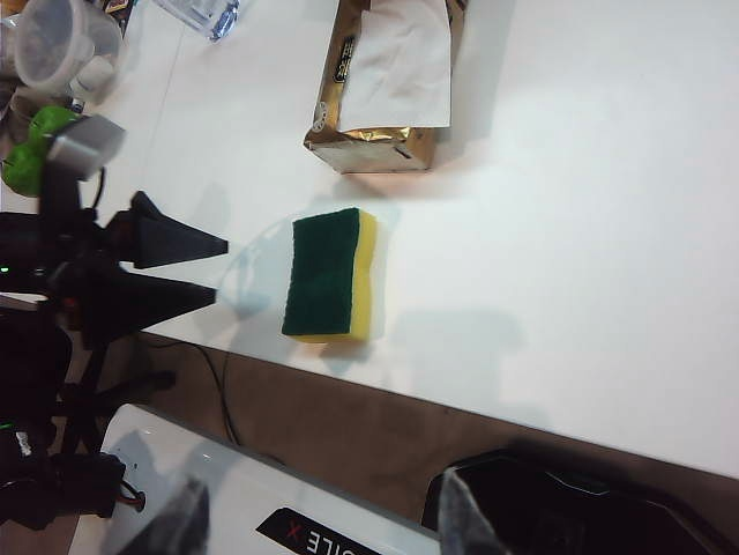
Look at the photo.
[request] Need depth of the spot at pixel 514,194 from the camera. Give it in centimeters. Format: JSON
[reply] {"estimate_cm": 37.2}
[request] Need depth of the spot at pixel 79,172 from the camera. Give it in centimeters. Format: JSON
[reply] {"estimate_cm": 33.1}
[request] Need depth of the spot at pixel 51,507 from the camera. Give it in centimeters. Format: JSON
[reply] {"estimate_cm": 48.5}
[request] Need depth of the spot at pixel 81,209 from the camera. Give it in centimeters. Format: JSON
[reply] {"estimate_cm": 36.8}
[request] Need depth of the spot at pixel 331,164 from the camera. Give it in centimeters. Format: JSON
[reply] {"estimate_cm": 46.5}
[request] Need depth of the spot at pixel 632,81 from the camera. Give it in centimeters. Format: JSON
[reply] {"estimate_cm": 34.2}
